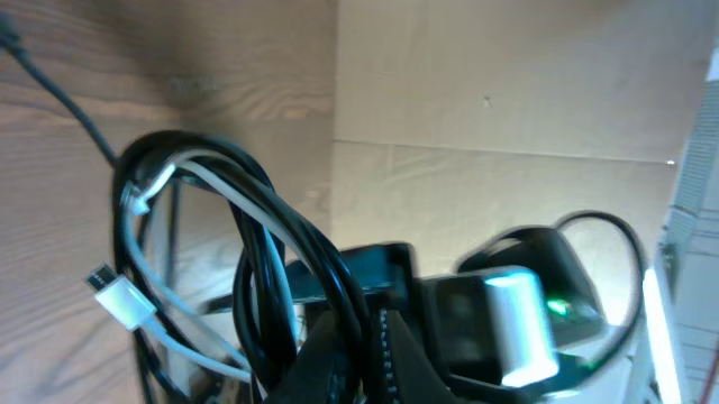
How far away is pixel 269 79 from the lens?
2.002 feet

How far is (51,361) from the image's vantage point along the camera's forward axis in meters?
0.319

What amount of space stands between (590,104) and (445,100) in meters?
0.309

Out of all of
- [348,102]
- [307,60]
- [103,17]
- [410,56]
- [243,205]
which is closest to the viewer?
[243,205]

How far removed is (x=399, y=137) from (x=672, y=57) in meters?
0.575

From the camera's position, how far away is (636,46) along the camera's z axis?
0.736 meters

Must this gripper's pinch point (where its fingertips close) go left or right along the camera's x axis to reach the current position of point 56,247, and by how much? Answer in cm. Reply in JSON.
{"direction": "left", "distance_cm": 26.2}

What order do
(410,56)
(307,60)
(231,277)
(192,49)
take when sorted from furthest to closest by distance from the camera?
(410,56) → (307,60) → (231,277) → (192,49)

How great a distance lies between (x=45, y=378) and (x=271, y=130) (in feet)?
1.454

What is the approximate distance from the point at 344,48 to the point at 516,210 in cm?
57.1

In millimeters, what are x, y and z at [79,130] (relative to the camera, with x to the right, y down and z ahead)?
(-249, -63, 318)

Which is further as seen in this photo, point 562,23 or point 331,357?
point 562,23

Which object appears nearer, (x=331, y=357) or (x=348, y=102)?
(x=331, y=357)

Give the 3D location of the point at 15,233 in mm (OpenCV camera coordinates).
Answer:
(-270, 24, 281)

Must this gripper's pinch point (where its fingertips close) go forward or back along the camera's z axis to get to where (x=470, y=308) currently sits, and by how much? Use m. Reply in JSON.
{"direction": "forward", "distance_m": 0.050}

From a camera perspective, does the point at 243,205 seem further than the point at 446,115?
No

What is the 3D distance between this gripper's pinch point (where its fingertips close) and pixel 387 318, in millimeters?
13

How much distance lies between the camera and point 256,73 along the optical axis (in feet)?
1.876

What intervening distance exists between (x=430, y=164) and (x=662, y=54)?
1.678 ft

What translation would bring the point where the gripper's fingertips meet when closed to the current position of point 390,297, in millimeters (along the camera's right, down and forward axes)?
(15, 13, 83)

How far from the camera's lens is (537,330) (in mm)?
135

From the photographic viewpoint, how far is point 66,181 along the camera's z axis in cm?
31.3

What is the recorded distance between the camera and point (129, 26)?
35.2cm

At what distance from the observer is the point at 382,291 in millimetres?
180

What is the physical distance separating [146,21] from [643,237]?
1001mm

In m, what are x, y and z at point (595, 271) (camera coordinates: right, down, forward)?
(0.552, 0.162, 0.854)

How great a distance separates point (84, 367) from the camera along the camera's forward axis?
350mm
